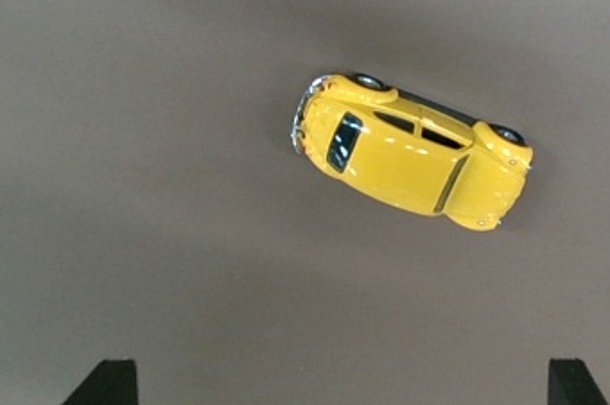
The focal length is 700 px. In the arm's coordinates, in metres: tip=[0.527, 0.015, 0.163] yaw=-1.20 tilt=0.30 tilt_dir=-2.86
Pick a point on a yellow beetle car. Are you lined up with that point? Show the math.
Yellow beetle car: pixel (422, 156)
Spot straight below the gripper: (372, 141)
Offset right in the image ≈ 0.021 m
Offset up in the image ≈ -0.007 m
Image right, in the arm's axes = (cos(yaw), sin(yaw)) = (cos(-1.20), sin(-1.20)) = (0.362, -0.932)
Image up, in the arm's axes = (-sin(yaw), cos(yaw)) = (0.932, 0.362)
Move = offset right · image right + offset up · image up = 0.021 · (0.362, -0.932) + (-0.007) · (0.932, 0.362) = (0.001, -0.022) m
New position = tip + move = (0.527, 0.015) + (0.001, -0.022) = (0.528, -0.007) m
Length of the move = √(0.001² + (-0.022)²) = 0.022 m
Lined up (within 0.02 m)? 0.022 ≥ 0.02, so no
